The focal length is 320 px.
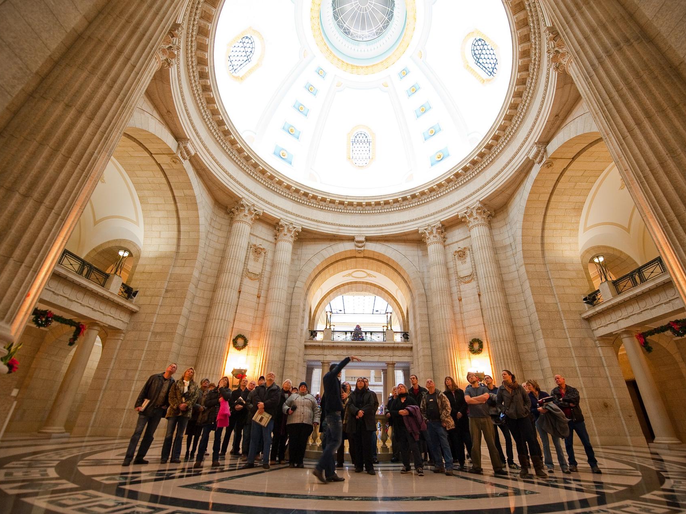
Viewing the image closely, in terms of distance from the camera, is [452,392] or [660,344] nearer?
[452,392]

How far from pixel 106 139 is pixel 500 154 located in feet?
47.4

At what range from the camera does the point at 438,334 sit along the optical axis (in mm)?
13930

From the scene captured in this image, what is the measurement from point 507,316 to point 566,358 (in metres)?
2.43

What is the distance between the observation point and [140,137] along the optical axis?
37.2 feet

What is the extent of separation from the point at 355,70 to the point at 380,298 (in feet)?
59.1

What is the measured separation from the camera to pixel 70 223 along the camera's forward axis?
400 cm

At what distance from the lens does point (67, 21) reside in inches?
166

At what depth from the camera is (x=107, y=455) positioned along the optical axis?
5.78 m

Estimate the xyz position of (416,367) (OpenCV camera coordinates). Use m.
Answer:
(3.58, 5.32, 15.09)

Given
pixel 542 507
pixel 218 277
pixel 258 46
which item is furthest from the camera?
pixel 258 46

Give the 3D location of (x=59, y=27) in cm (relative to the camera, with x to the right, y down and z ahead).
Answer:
(-354, -288, 414)

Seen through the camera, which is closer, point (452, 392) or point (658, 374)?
point (452, 392)

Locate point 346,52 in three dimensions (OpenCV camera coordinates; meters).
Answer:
(0.27, -13.49, 20.88)

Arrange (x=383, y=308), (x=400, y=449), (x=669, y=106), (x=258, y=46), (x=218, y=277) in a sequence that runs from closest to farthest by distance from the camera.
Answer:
(x=669, y=106)
(x=400, y=449)
(x=218, y=277)
(x=258, y=46)
(x=383, y=308)

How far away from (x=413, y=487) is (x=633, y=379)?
51.2ft

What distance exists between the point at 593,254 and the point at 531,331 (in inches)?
182

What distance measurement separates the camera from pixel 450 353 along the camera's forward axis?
13.2 m

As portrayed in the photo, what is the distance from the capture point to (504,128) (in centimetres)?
1341

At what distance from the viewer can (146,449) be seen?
4819 mm

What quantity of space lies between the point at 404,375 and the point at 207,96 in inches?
702

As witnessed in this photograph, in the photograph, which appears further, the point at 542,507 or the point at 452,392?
the point at 452,392

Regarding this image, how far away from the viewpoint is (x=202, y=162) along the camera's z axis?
523 inches
